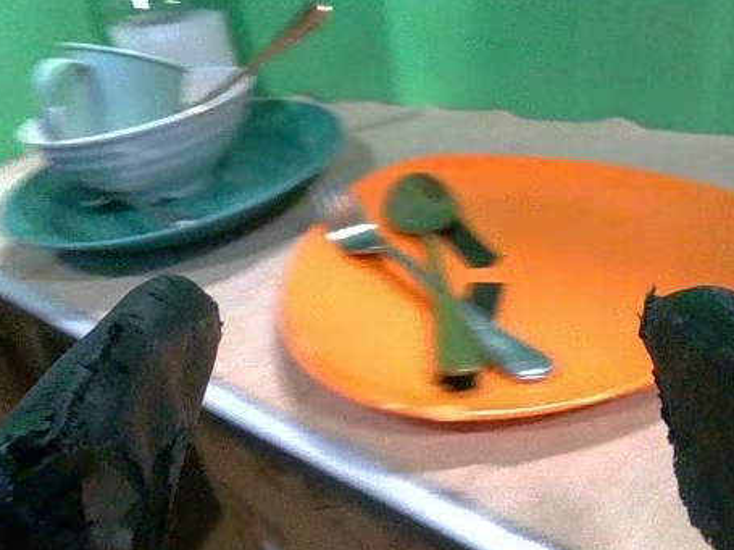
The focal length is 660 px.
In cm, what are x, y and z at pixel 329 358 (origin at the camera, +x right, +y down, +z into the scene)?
(-1.4, 3.2, 25.5)

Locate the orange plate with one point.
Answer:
(646, 244)

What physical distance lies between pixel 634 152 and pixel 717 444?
0.350 m

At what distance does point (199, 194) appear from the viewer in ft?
1.380

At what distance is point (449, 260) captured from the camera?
0.310 metres

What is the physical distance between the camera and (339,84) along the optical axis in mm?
568

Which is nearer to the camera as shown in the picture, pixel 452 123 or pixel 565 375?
pixel 565 375

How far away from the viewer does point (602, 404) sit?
0.216 m

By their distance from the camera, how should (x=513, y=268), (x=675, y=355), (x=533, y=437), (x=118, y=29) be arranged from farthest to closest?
(x=118, y=29)
(x=513, y=268)
(x=533, y=437)
(x=675, y=355)

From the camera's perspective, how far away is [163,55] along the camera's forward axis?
56.3 centimetres

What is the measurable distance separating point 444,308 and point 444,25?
28.1cm

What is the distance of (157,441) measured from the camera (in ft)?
0.252

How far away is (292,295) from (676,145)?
25.1 cm

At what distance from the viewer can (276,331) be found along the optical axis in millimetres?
293

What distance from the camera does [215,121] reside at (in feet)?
1.286

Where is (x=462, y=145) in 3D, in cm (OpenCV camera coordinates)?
(6.5, -8.9, 44.5)

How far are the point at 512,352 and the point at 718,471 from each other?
0.522ft

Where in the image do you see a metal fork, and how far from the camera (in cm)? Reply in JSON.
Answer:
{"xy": [515, 355], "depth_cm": 23.6}

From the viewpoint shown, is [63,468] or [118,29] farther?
[118,29]

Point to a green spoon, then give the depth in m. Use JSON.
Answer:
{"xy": [428, 207], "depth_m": 0.347}
